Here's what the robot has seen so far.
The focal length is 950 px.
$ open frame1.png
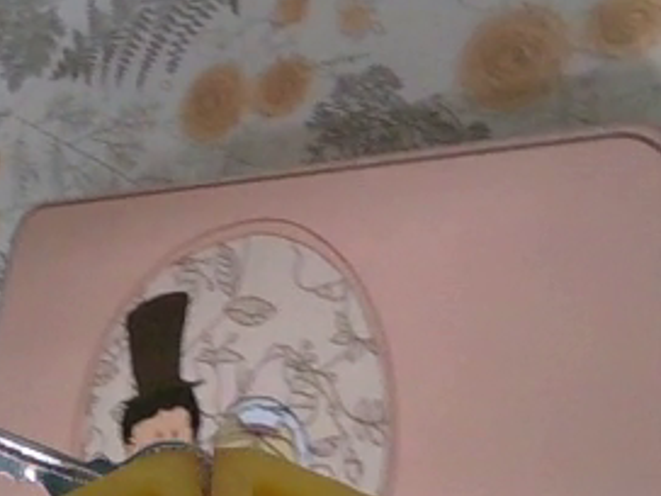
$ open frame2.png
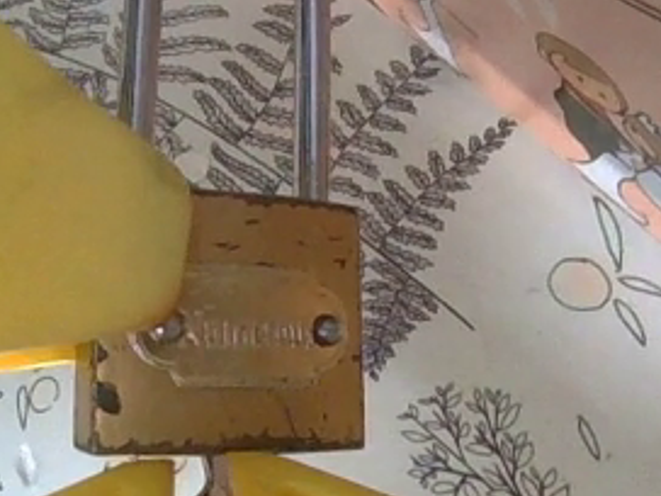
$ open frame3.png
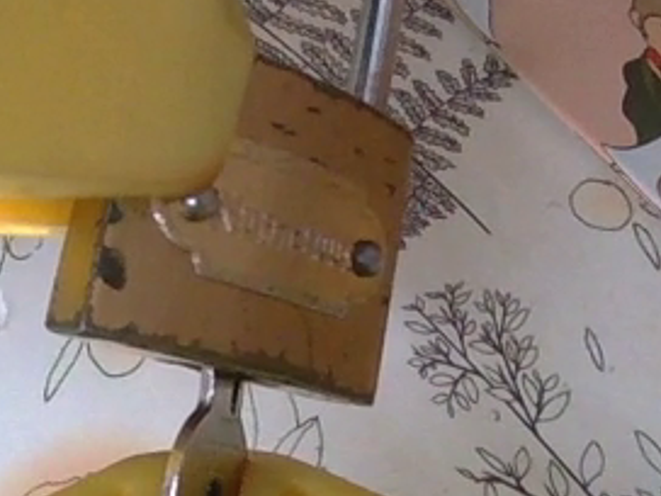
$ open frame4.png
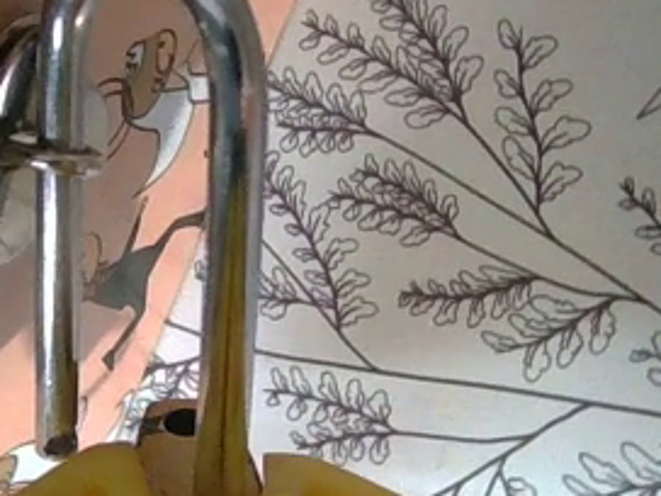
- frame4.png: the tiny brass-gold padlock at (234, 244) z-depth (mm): 77
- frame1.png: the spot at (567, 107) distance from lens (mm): 331
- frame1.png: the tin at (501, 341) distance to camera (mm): 227
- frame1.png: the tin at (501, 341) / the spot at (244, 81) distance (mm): 235
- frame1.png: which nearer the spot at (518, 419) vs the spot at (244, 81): spot at (518, 419)
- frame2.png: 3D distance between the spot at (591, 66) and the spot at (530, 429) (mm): 52
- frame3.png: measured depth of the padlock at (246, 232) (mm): 76
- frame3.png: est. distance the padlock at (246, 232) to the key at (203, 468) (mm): 22
